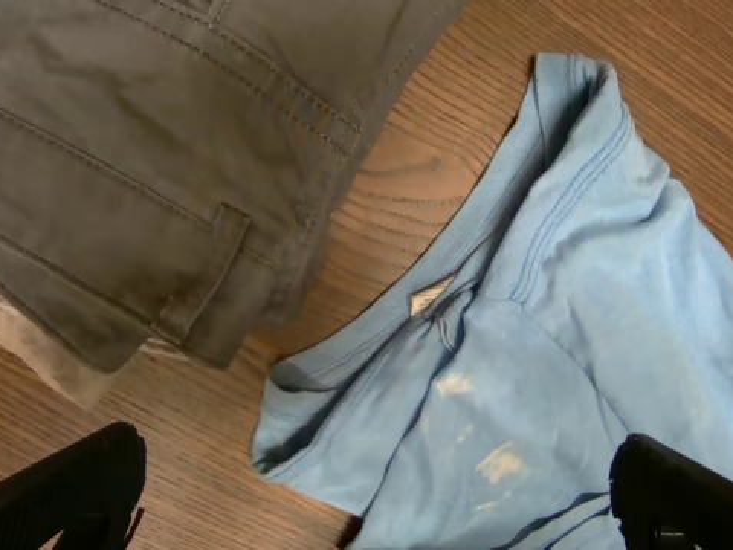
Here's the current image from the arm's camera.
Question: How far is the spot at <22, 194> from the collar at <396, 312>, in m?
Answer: 0.159 m or so.

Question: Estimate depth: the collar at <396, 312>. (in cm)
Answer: It's about 24.9 cm away.

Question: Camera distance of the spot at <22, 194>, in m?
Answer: Approximately 0.160 m.

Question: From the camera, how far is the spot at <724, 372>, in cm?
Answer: The depth is 26.7 cm.

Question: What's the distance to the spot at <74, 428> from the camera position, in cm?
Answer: That's 24.4 cm.

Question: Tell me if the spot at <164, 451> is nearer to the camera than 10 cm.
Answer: No.

